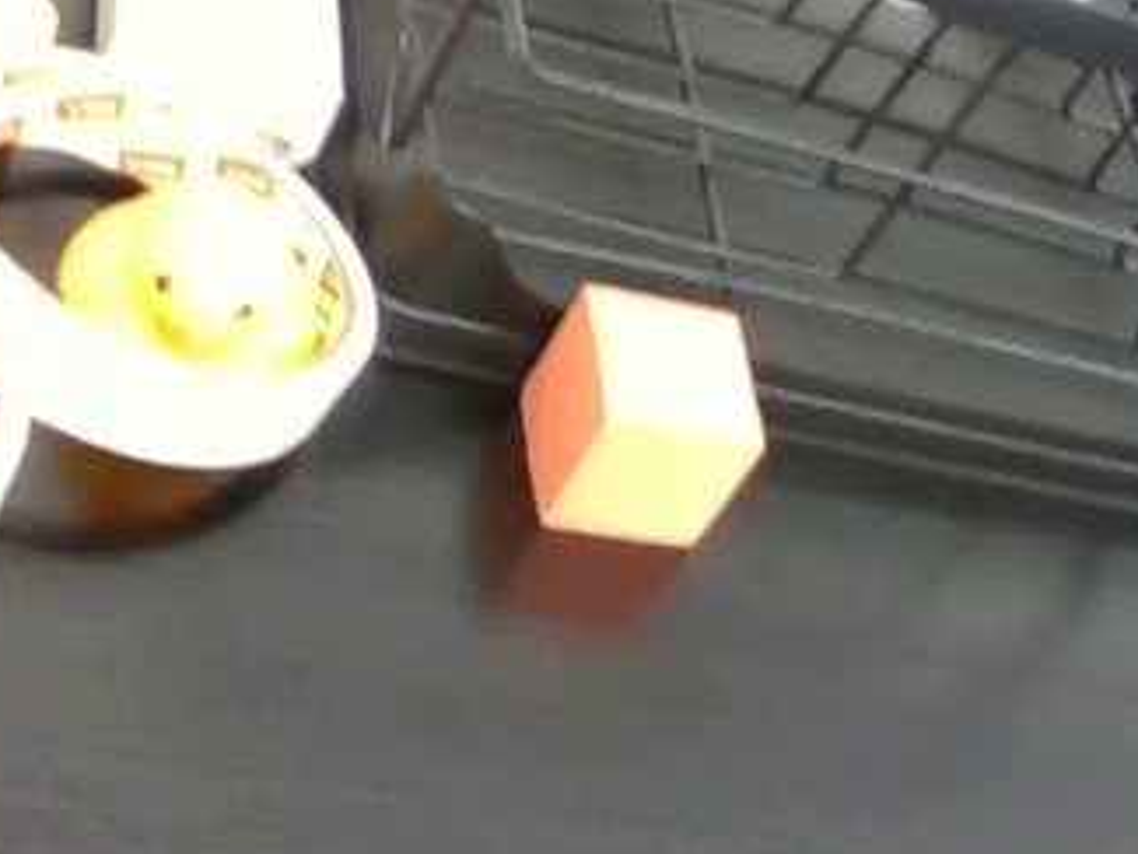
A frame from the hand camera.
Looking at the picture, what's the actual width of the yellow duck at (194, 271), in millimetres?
Approx. 44 mm.
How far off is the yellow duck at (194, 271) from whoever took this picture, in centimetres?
Approx. 38.2 cm.
